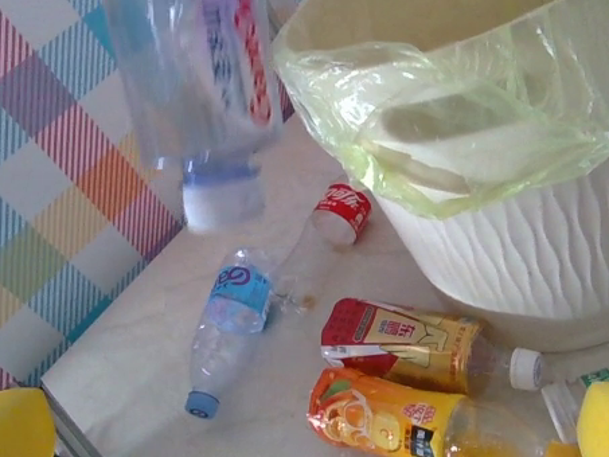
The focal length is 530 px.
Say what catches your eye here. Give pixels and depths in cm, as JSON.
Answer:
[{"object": "yellow-green liner", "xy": [473, 117], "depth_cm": 27.1}]

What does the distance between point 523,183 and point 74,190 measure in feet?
2.31

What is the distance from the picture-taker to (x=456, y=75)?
0.844 feet

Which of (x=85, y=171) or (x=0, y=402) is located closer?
(x=0, y=402)

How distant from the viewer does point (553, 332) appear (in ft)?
1.35

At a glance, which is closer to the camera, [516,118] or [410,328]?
[516,118]

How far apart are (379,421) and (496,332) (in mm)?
123

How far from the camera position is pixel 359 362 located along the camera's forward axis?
0.46m

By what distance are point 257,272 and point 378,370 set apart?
210 mm

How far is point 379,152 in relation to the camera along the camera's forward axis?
0.32 metres

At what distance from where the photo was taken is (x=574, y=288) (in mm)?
372

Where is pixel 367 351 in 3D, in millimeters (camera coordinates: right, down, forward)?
(54, 104, 452)

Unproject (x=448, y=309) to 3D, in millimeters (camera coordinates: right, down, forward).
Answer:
(136, 77, 500)

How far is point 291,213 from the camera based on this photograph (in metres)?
0.77

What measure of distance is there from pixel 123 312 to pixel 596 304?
63.5cm

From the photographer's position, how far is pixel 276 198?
0.81 metres

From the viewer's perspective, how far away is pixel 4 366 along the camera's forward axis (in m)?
0.78

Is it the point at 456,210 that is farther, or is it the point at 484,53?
the point at 456,210
